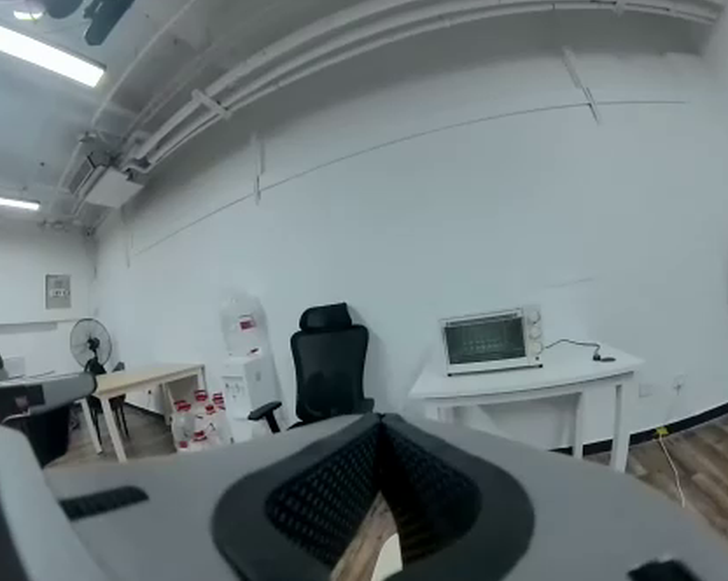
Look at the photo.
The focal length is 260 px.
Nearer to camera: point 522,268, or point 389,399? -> point 522,268
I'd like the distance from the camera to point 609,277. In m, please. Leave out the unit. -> 1.06
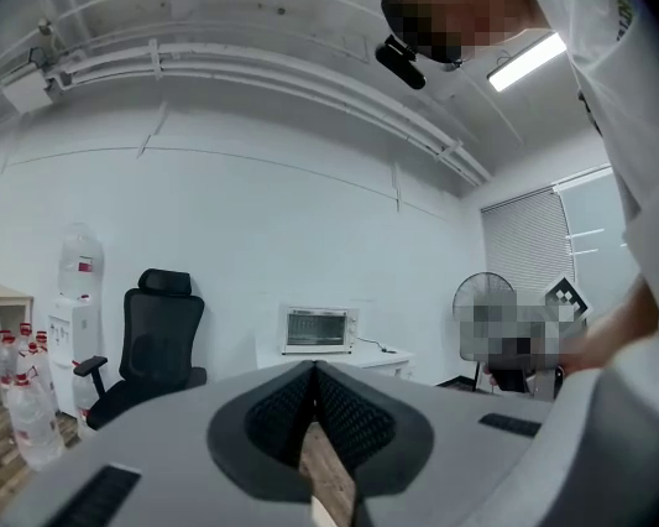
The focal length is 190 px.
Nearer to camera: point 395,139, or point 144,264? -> point 144,264
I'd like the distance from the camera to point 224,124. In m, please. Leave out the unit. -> 1.23
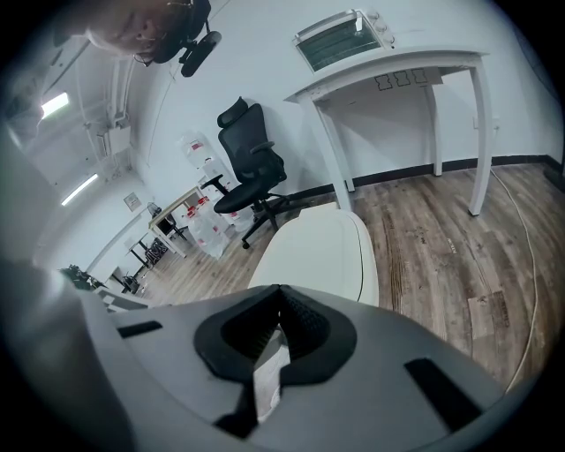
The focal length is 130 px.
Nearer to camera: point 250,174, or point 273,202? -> point 250,174
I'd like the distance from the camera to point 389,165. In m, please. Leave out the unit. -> 0.81
